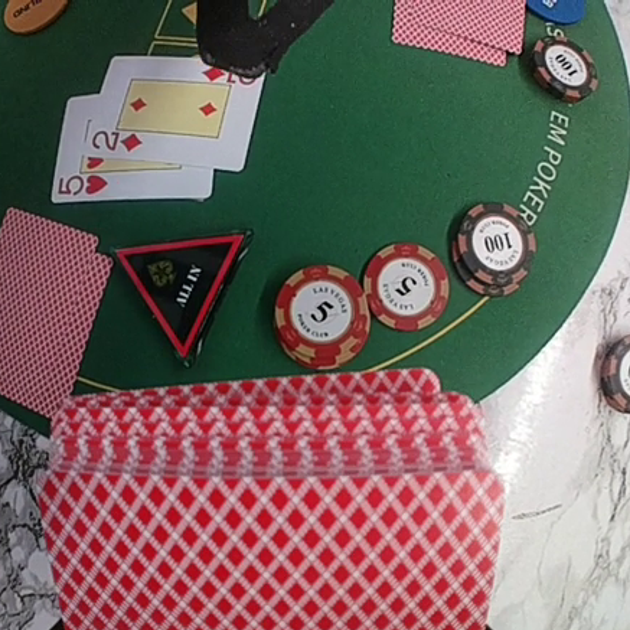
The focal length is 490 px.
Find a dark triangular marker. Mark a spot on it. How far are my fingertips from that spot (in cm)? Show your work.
Where the fingertips would meet: at (268, 608), depth ≈ 9.3 cm
Dark triangular marker: at (183, 277), depth ≈ 21.5 cm
Forward = object depth − fingertip depth = 21.5 − 9.3 = 12.2 cm
Right of the fingertips ≈ -3.7 cm
Down from the fingertips ≈ -8.8 cm
Straight-line distance = √(forward² + right² + down²) = √(12.2² + (-3.7)² + (-8.8)²) = 15.5 cm
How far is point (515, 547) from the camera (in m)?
0.21
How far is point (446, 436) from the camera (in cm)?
6.0
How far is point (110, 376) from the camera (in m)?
0.23
